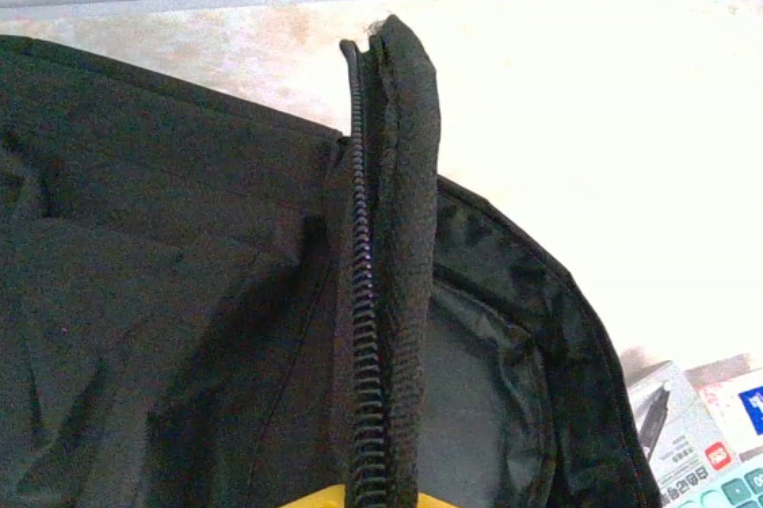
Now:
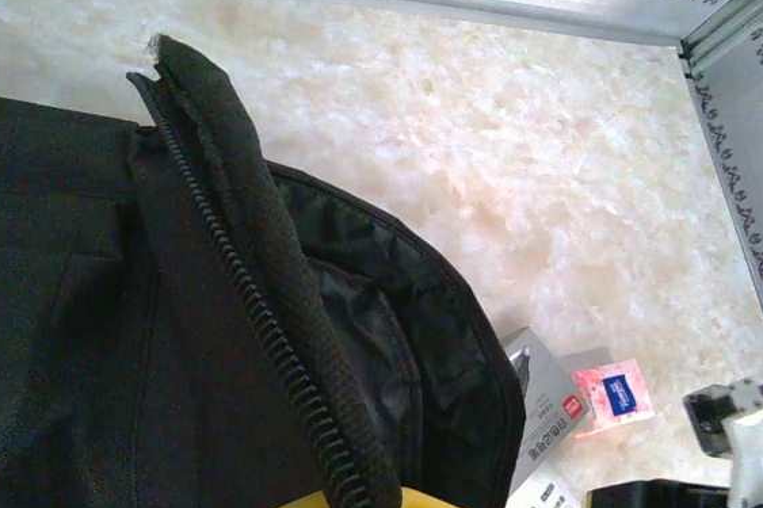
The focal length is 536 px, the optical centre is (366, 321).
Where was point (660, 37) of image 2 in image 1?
out of view
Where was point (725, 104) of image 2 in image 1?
out of view
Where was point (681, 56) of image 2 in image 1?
out of view
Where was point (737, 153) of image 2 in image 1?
out of view
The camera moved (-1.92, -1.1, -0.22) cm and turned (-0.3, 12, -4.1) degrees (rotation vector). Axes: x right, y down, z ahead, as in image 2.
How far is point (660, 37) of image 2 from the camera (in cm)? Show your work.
Same point in image 1: out of view, so can't triangulate
Depth ≈ 66.7 cm
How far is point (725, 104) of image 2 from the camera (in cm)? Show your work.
Same point in image 1: out of view, so can't triangulate
Depth ≈ 69.2 cm
